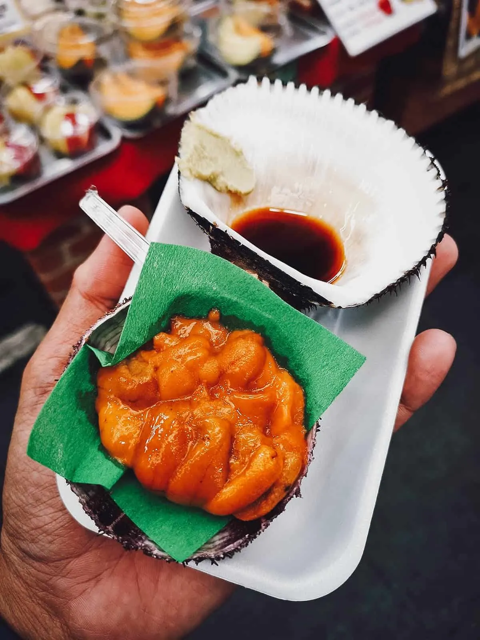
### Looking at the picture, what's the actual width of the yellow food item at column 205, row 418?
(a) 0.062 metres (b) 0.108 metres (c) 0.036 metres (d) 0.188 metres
(a) 0.062 metres

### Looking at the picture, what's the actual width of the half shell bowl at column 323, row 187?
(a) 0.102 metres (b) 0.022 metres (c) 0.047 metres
(a) 0.102 metres

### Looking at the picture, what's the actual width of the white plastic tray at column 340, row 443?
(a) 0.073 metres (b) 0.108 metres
(b) 0.108 metres

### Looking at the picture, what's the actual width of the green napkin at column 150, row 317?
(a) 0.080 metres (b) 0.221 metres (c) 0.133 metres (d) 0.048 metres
(a) 0.080 metres

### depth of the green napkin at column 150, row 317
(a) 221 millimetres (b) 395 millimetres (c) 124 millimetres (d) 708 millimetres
(a) 221 millimetres

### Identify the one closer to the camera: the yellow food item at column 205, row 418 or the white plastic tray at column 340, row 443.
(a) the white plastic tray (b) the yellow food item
(b) the yellow food item

